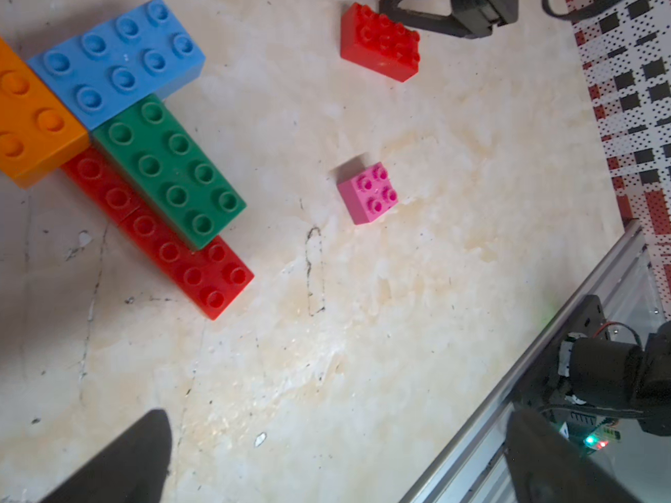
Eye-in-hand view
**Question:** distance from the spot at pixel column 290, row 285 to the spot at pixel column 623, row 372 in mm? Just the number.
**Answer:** 322

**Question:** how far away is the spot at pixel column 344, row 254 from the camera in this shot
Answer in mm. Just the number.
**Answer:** 251

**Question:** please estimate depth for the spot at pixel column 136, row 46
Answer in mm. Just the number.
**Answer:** 152

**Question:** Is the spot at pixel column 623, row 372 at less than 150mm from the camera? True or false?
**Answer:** false

